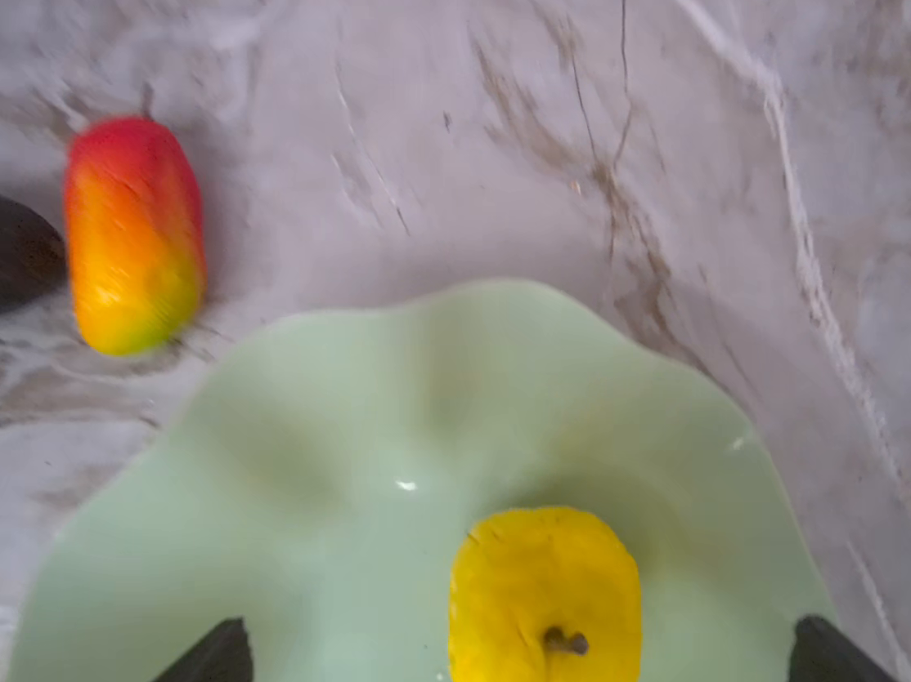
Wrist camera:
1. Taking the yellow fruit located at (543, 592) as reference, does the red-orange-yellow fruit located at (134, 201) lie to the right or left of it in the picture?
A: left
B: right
A
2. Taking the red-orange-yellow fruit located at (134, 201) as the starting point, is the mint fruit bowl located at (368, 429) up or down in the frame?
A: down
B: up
A
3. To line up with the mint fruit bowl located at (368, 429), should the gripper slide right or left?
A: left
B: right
A
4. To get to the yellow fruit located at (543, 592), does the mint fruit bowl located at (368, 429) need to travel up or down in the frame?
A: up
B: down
B
